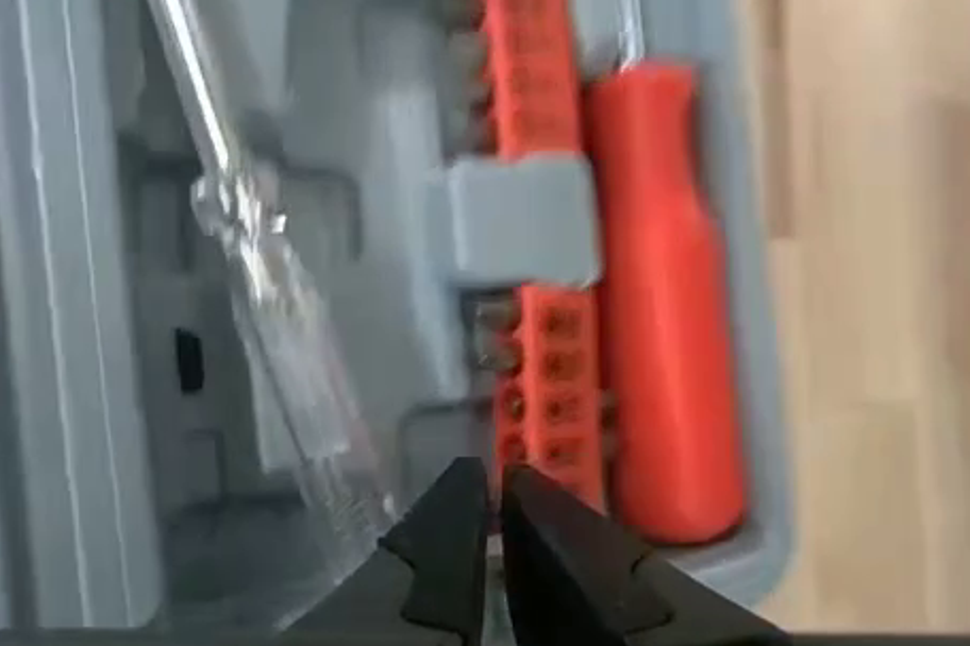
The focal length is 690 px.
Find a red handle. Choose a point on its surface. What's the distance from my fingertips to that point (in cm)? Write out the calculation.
Where the fingertips would meet: pixel (488, 490), depth ≈ 11.0 cm
Red handle: pixel (662, 292), depth ≈ 12.3 cm
Ahead = object depth - fingertip depth = 12.3 - 11.0 = 1.3 cm
Right of the fingertips ≈ 3.3 cm
Down from the fingertips ≈ -3.3 cm
Distance = √(ahead² + right² + down²) = √(1.3² + 3.3² + (-3.3)²) = 4.8 cm
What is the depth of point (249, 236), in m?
0.104
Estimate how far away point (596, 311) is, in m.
0.129
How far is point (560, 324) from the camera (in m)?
0.119
